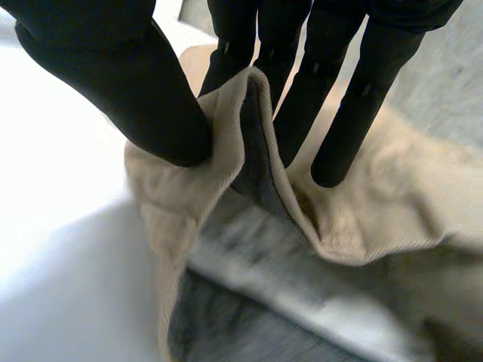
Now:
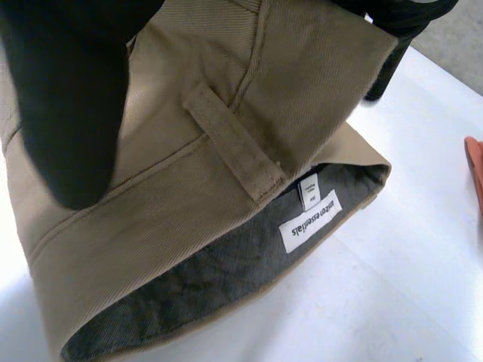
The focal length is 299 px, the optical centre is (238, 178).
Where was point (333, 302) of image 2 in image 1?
out of view
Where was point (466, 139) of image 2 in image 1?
out of view
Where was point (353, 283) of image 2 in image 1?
out of view
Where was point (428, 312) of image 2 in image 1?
out of view
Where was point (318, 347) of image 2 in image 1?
out of view
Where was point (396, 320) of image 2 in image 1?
out of view
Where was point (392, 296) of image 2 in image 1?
out of view
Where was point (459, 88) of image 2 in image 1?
out of view
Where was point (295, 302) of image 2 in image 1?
out of view
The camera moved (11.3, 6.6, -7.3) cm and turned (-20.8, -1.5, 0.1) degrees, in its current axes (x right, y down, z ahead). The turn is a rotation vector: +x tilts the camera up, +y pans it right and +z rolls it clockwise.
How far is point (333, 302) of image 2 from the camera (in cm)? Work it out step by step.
In image 1: out of view, so can't triangulate
Depth ≈ 18.4 cm
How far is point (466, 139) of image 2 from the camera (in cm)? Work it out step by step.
In image 1: out of view, so can't triangulate
Depth ≈ 38.6 cm
